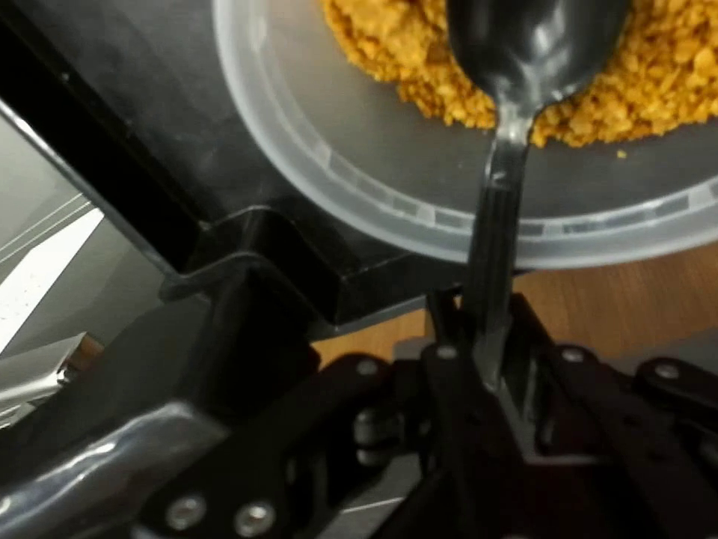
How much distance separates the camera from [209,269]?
0.574 feet

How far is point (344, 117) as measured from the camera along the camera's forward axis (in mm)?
143

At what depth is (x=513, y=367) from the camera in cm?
15.6

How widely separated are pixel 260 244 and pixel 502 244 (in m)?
0.08

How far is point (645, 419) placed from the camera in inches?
3.70

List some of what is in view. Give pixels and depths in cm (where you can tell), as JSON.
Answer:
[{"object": "black plastic spoon", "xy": [499, 187], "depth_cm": 13.5}, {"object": "round clear plastic tub", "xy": [381, 217]}]

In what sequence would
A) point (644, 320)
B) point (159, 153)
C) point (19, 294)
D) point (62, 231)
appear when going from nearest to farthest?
point (159, 153) → point (644, 320) → point (19, 294) → point (62, 231)

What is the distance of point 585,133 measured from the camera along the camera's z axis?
14.2 centimetres

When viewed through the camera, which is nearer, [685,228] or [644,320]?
[685,228]

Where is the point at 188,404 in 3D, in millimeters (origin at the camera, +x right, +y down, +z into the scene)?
(-43, 34, 140)

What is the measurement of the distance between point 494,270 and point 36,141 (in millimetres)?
129

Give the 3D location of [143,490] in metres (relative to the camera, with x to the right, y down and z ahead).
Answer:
(-0.059, 0.061, 0.155)

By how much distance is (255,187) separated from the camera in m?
0.18

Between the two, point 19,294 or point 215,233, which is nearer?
point 215,233

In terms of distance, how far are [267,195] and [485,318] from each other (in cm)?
8.4

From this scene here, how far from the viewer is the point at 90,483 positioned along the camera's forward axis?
0.487 feet

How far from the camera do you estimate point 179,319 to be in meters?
0.17

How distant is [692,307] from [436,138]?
16.7 cm
